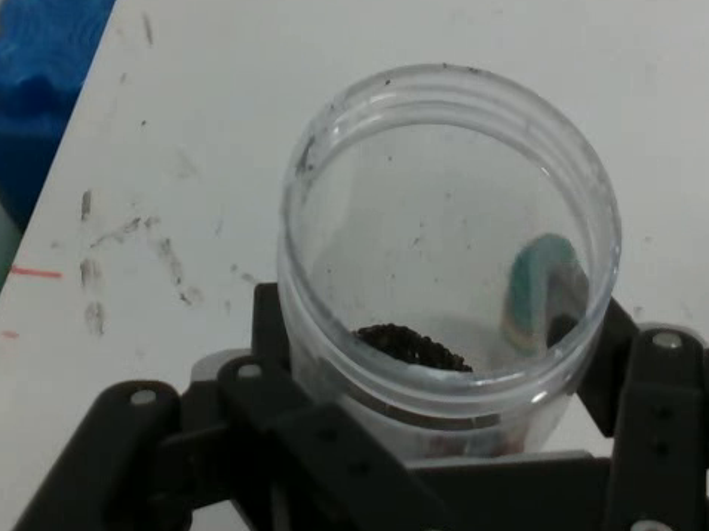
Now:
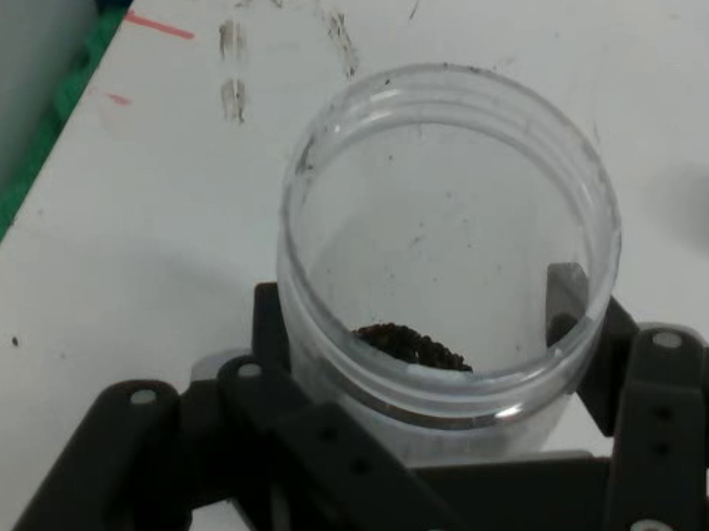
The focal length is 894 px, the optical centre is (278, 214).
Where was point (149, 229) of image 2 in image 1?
[41, 428]
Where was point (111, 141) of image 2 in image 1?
[8, 367]
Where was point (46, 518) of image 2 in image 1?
on the gripper
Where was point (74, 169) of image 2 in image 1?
out of view
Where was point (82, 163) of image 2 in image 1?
out of view
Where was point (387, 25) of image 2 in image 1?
[201, 241]
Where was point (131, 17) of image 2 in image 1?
[14, 269]
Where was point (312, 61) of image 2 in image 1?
[149, 278]
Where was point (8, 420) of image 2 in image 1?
out of view
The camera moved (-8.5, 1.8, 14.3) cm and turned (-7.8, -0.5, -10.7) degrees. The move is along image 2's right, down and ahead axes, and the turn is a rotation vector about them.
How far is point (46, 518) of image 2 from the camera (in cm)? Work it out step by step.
Same point in image 1: it moves with the camera, so can't triangulate
Depth ~ 11.0 cm
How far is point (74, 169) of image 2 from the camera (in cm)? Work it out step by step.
Same point in image 1: out of view, so can't triangulate
Depth ~ 36.3 cm
